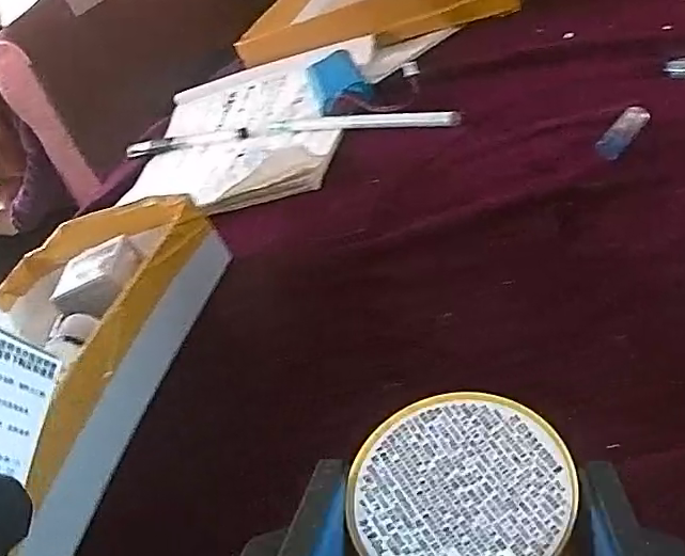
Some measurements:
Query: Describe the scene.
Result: A table is covered with a dark maroon cloth, with open yellow-edged boxes and a stack of papers on it. A pen and a blue item rest on the papers, and a small clear and blue object lies to the right. At the bottom, a gripper is around a round object with a dense black-and-white pattern on top.
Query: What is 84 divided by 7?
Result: 12
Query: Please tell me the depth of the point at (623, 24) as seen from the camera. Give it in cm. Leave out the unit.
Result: 35.5
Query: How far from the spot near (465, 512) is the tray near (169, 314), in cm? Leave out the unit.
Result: 22.9
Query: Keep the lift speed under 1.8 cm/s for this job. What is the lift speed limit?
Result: 1.8 cm/s
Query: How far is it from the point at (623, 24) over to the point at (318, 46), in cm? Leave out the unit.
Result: 23.3
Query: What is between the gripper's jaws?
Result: A round, yellow-rimmed object with a patterned top
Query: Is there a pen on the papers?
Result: Yes, a pen is lying across the papers.
